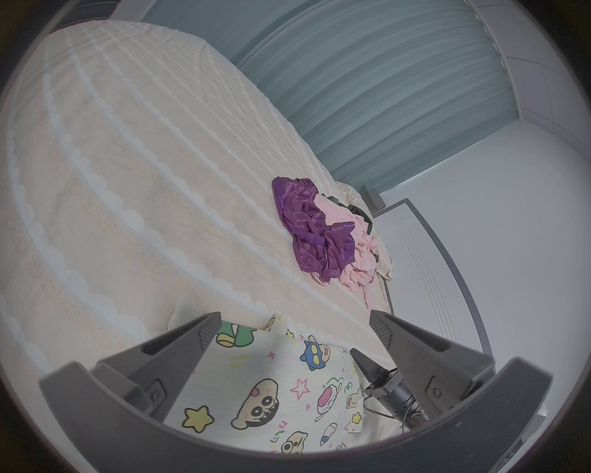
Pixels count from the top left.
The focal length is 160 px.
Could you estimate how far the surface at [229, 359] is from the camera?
10.3cm
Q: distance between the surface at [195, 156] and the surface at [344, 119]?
132.6cm
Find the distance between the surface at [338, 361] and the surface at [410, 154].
172.7cm
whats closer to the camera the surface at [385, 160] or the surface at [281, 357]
the surface at [281, 357]
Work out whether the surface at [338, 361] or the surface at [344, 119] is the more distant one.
the surface at [344, 119]
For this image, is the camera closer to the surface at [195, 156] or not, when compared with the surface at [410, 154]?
yes
